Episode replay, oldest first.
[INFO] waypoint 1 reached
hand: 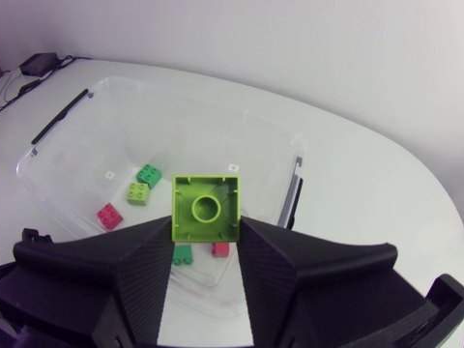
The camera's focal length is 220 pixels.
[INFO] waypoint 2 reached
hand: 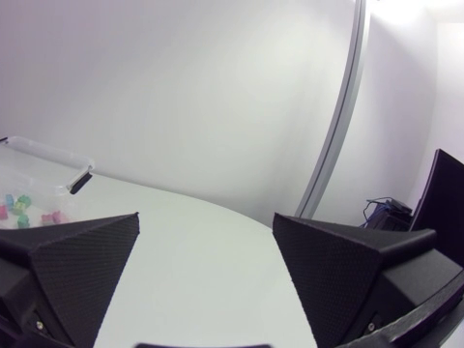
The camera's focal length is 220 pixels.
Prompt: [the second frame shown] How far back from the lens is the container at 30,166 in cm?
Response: 39.7

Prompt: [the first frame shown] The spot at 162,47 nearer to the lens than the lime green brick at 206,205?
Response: No.

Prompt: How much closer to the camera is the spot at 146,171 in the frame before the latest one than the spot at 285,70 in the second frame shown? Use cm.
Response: 45.4

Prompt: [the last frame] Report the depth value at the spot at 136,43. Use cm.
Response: 63.2

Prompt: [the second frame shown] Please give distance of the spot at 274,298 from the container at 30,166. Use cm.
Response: 71.3

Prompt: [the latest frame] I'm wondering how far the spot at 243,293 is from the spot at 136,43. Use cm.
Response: 85.1

